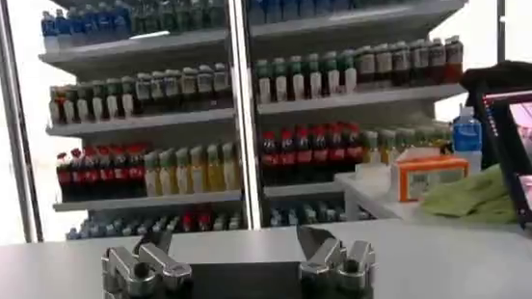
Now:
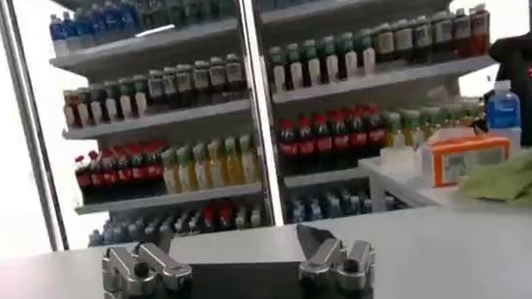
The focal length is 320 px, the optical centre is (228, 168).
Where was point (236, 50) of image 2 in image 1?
[224, 60]
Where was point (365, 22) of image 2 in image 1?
[349, 43]
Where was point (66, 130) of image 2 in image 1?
[49, 126]
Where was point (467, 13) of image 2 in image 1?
[443, 43]
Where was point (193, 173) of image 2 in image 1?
[174, 177]
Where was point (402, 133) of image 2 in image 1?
[378, 151]
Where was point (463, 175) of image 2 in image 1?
[425, 191]
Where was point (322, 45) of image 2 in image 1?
[307, 62]
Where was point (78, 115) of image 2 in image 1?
[63, 111]
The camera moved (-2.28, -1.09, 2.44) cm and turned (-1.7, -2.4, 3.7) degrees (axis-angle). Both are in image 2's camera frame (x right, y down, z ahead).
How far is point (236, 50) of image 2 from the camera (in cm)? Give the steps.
Same point in image 1: (224, 60)
Lens distortion: small
Corrected for the turn = (224, 60) rotated by (1.7, 2.4, -3.7) degrees = (230, 49)
Shift in x = 230 - 236 = -6 px, too small to triangulate
Depth: about 157.3 cm
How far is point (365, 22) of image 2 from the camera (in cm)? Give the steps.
Same point in image 1: (349, 43)
Lens distortion: small
Corrected for the turn = (349, 43) rotated by (1.7, 2.4, -3.7) degrees = (357, 21)
Shift in x = 357 - 365 = -8 px, too small to triangulate
Depth: about 146.7 cm
